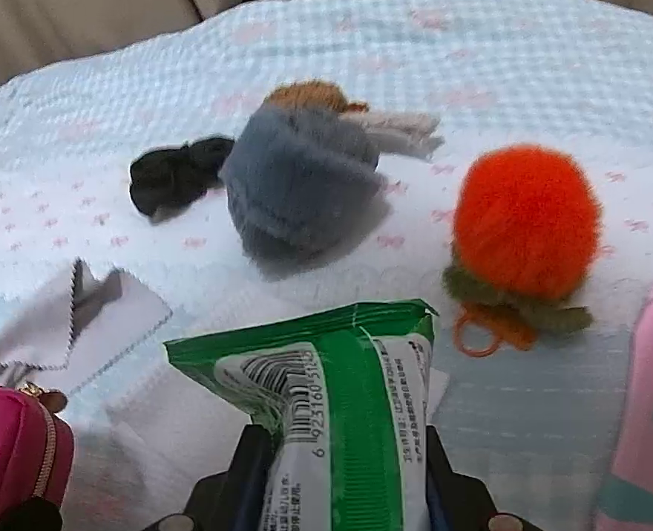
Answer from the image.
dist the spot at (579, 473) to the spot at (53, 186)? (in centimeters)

45.9

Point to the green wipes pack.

(335, 486)

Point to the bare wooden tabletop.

No bare wooden tabletop visible.

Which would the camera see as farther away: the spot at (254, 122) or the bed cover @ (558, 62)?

bed cover @ (558, 62)

